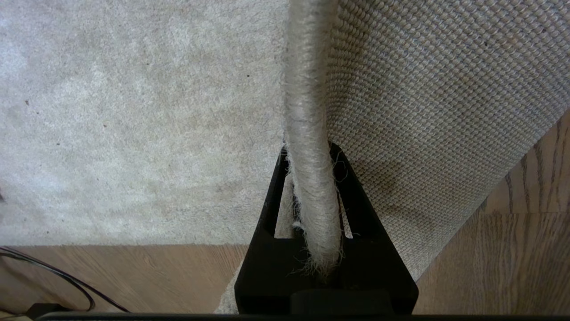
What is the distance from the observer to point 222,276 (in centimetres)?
46.9

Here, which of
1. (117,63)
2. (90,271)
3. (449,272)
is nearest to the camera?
(117,63)

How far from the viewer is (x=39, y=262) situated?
0.583m

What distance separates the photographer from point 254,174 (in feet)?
1.041

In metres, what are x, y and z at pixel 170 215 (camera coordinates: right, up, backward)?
(-0.162, -0.069, -0.390)

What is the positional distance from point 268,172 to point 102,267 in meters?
0.442

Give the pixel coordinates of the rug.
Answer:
(422, 112)

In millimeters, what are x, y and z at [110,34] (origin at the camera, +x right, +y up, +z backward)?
(-157, 112, -248)

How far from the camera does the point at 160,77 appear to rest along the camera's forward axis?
265 mm

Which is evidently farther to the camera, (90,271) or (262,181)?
(90,271)

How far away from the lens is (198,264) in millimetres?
458

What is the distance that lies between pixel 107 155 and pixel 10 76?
11.9 cm

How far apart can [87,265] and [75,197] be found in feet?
0.721

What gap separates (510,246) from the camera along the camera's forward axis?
360mm

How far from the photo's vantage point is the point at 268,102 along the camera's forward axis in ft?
0.861

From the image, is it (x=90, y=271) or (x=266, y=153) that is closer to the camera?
(x=266, y=153)

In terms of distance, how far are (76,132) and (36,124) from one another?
0.052 metres

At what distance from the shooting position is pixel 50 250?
0.537 meters
